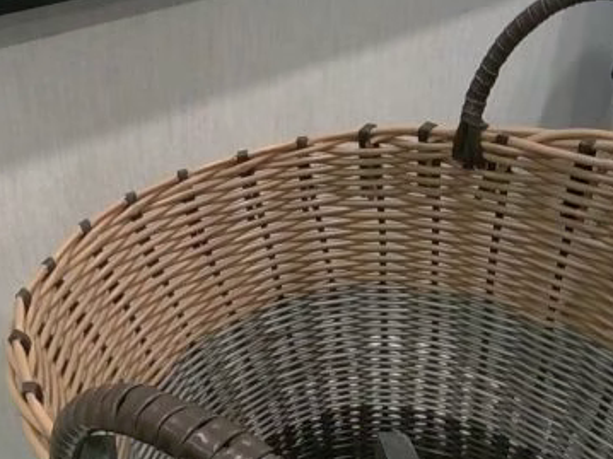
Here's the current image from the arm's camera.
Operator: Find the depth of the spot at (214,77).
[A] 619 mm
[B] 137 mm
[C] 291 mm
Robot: A
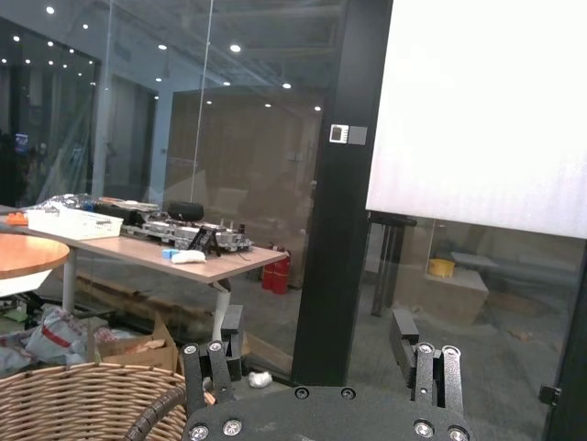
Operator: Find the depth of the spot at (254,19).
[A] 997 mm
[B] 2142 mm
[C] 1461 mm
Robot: B
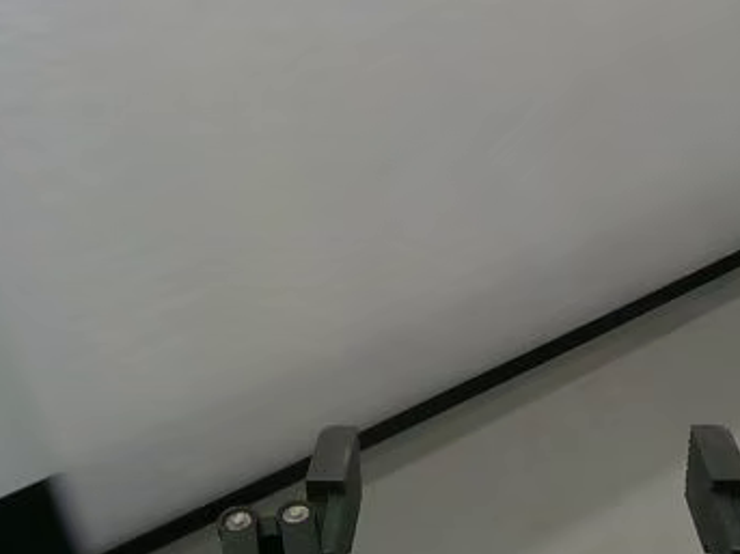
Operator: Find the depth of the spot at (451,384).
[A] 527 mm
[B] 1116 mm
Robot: A
